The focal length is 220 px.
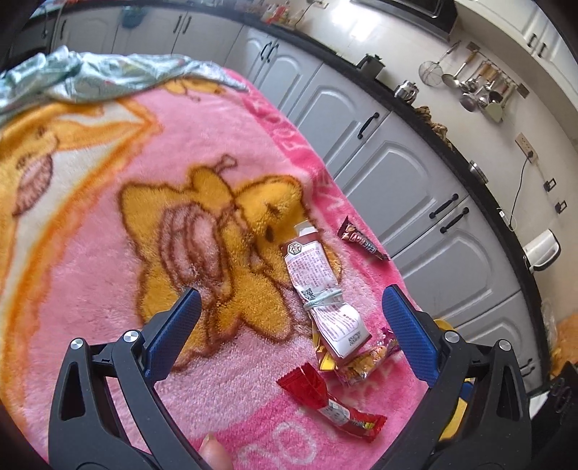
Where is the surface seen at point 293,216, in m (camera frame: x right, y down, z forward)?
(0.004, -0.014, 0.243)

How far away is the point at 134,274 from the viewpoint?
0.13 meters

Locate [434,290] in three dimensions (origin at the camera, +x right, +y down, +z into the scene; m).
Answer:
(0.535, 0.223, 0.671)

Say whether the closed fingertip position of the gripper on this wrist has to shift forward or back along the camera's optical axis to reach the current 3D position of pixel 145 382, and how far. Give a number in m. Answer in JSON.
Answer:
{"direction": "back", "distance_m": 0.086}

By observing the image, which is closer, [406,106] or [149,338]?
[149,338]

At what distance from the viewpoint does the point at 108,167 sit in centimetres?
15.6

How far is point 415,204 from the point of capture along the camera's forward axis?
0.67 metres

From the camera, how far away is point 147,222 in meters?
0.15

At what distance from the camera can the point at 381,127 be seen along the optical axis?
68.9 centimetres

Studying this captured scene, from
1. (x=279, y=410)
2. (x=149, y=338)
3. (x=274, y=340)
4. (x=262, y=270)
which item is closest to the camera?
(x=149, y=338)

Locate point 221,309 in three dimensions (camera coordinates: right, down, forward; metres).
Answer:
(-0.048, 0.057, 0.148)

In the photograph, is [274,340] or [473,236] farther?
[473,236]

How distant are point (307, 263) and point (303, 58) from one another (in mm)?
1052

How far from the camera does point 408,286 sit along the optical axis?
749 millimetres

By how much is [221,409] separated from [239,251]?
12.6cm

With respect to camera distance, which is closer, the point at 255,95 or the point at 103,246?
the point at 103,246

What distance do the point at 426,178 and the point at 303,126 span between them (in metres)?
0.58

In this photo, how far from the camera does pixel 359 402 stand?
5.77 inches

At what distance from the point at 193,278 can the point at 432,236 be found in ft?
2.47

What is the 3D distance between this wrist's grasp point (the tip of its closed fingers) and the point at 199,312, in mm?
54

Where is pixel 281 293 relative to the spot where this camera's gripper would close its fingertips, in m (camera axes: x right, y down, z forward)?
(-0.006, 0.018, 0.051)

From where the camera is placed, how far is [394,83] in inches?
40.32

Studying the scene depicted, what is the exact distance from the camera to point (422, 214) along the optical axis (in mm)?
662

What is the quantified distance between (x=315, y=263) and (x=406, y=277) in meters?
0.72

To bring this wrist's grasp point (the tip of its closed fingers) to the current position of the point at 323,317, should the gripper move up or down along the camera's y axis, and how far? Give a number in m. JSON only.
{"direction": "down", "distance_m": 0.032}

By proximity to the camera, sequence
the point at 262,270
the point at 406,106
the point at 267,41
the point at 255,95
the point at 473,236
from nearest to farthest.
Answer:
the point at 262,270
the point at 255,95
the point at 473,236
the point at 406,106
the point at 267,41

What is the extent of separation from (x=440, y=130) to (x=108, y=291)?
121.6 cm
